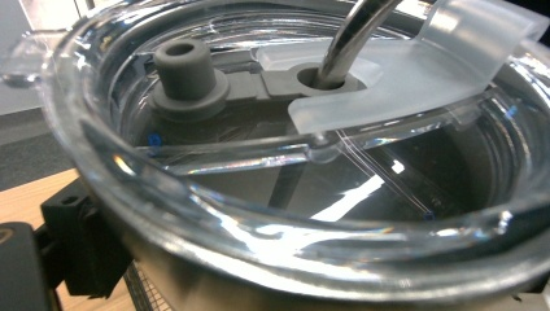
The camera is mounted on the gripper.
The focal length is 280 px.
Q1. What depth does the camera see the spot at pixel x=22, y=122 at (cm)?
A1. 145.8

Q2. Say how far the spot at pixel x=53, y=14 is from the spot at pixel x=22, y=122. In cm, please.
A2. 58.9

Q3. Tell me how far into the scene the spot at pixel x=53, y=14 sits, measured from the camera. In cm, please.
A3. 128.3

